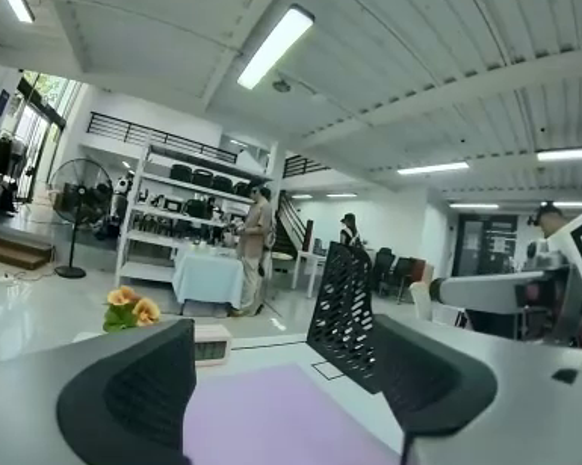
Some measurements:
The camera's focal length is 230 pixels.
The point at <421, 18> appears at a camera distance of 1.19 m.
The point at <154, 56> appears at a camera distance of 2.09 m.
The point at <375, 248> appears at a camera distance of 5.49 m.
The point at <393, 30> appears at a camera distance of 1.39 m.
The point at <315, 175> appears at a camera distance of 5.75 m.
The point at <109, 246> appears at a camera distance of 3.08 m.
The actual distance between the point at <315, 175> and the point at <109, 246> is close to 4.75 m.
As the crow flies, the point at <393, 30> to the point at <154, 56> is 2.71 m.
